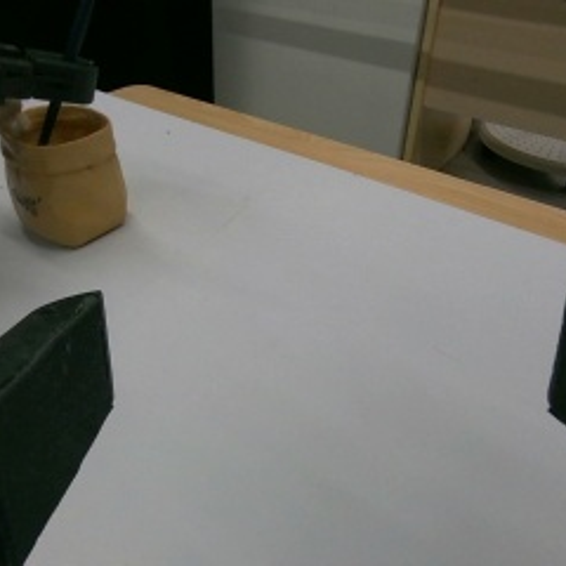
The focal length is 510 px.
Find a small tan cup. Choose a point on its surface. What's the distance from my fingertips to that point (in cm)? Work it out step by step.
Where the fingertips would meet: at (324, 321), depth ≈ 11.2 cm
Small tan cup: at (67, 178), depth ≈ 33.0 cm
Forward = object depth - fingertip depth = 33.0 - 11.2 = 21.8 cm
Right of the fingertips ≈ -14.8 cm
Down from the fingertips ≈ -7.7 cm
Distance = √(forward² + right² + down²) = √(21.8² + (-14.8)² + (-7.7)²) = 27.5 cm
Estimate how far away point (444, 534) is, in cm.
20.9
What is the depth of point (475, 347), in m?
0.295
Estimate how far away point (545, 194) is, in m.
1.716
